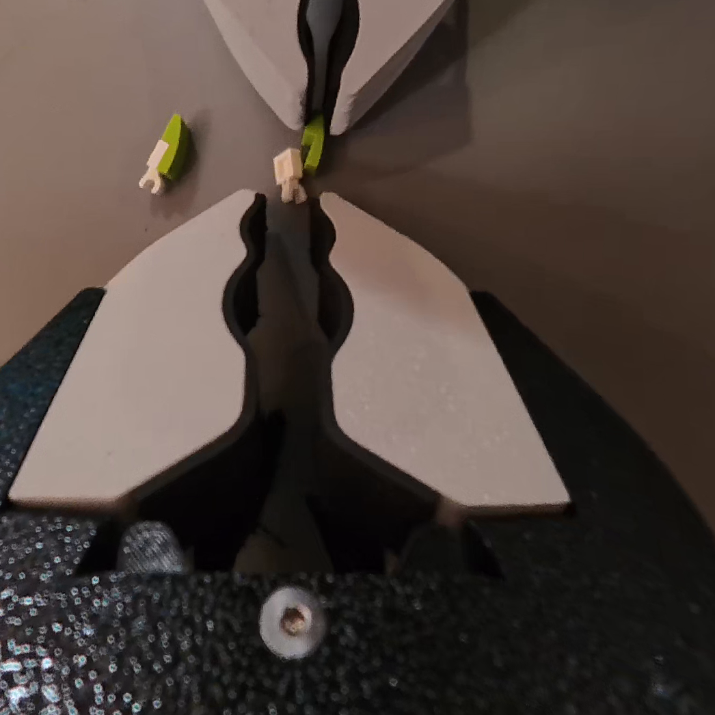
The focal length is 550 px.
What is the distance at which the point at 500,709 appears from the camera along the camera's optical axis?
54 mm

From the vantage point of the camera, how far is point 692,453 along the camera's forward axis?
138 mm

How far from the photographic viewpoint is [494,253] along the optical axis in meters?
0.14

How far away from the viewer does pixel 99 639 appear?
52 mm

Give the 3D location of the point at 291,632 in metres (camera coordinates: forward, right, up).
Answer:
(0.060, -0.007, -0.025)

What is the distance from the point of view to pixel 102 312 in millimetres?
85

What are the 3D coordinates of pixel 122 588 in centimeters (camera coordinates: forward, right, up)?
(5.5, -2.3, -2.0)

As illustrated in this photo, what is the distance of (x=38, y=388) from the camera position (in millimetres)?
74

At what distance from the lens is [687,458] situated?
13.8 centimetres

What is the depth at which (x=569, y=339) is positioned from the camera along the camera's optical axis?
0.458 ft

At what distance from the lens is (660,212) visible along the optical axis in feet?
0.46
